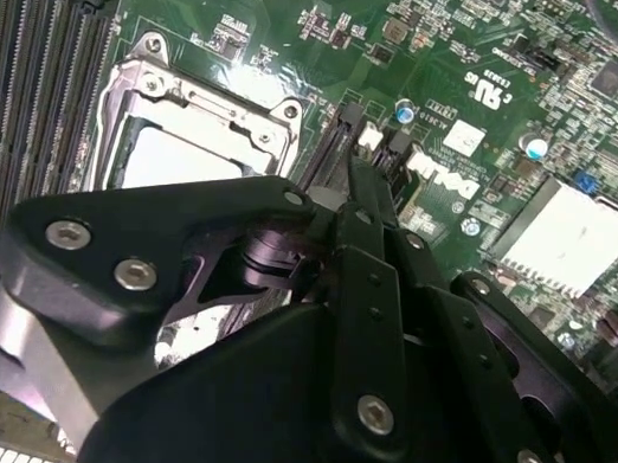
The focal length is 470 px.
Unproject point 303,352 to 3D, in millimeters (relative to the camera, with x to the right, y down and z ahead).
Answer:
(-1, 20, 79)

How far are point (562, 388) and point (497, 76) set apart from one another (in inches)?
4.67

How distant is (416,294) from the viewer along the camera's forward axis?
108 millimetres

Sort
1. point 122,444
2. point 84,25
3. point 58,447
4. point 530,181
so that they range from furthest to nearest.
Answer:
point 58,447, point 530,181, point 84,25, point 122,444

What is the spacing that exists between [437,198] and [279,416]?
15.0 centimetres

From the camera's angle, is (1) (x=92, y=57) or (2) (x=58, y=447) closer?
(1) (x=92, y=57)

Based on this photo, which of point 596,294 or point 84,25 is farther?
point 596,294

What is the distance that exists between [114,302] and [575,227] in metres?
0.19

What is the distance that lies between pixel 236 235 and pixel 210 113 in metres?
0.09

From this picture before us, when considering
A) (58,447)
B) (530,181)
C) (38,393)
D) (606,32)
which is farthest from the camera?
(58,447)

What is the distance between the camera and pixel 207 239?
9.6 cm

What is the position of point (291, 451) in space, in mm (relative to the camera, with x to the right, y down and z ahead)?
(-2, 28, 62)

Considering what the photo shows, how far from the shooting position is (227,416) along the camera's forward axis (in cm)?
6.3

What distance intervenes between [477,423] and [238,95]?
0.477 ft

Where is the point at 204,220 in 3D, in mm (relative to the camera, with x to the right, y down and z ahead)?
(-20, -2, 93)

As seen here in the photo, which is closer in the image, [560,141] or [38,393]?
[38,393]

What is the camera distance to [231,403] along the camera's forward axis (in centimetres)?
6.5

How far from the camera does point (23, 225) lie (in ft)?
0.23

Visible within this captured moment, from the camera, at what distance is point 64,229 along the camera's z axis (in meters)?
0.07

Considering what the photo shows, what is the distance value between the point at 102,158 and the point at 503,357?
166mm

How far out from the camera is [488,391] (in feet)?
0.26

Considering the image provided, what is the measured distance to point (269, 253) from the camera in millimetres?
113

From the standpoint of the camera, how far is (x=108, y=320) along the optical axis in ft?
0.22
